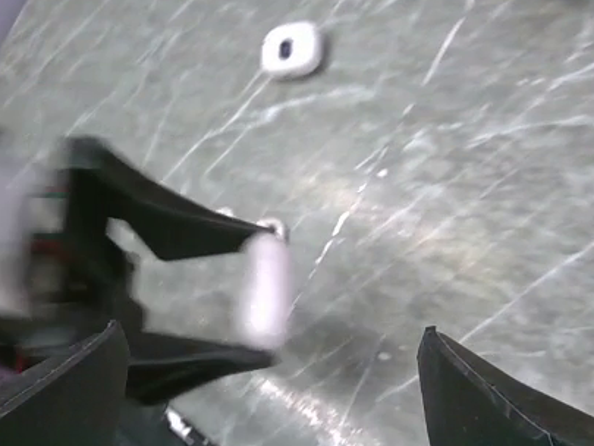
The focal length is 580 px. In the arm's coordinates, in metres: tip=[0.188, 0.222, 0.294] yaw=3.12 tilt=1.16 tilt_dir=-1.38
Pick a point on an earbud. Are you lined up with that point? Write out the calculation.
Earbud: pixel (291, 50)
Going straight down, the gripper lands at: (461, 386)
Gap right in the picture ≈ -0.118 m
Gap up in the picture ≈ 0.279 m
Picture right, in the arm's axes = (cos(yaw), sin(yaw)) = (cos(3.12), sin(3.12)) = (-1.000, 0.022)
Picture up, in the arm's axes = (-sin(yaw), cos(yaw)) = (-0.022, -1.000)
Move = gap right × picture right + gap up × picture up = -0.118 × (-1.000, 0.022) + 0.279 × (-0.022, -1.000) = (0.112, -0.282) m
New position = tip + move = (0.188, 0.222) + (0.112, -0.282) = (0.300, -0.060) m
Length of the move = √(0.112² + (-0.282)²) = 0.303 m
Lined up (within 0.02 m)? 0.303 ≥ 0.02, so no
